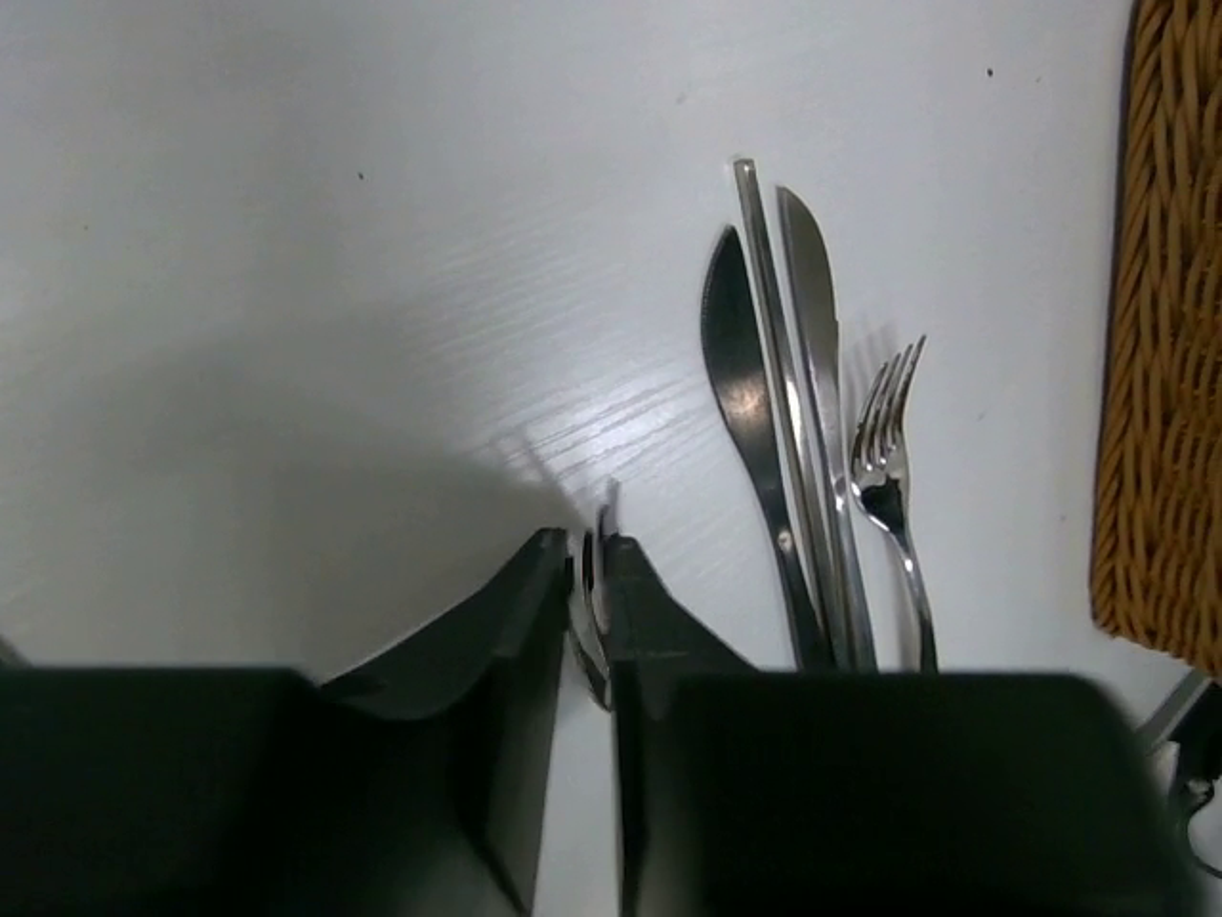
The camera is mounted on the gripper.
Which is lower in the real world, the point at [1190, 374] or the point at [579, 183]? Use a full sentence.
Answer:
Of the point at [1190, 374] and the point at [579, 183], the point at [579, 183] is lower.
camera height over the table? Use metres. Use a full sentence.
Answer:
The camera is 0.127 m above the table.
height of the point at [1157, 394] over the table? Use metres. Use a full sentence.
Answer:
The point at [1157, 394] is 0.019 m above the table.
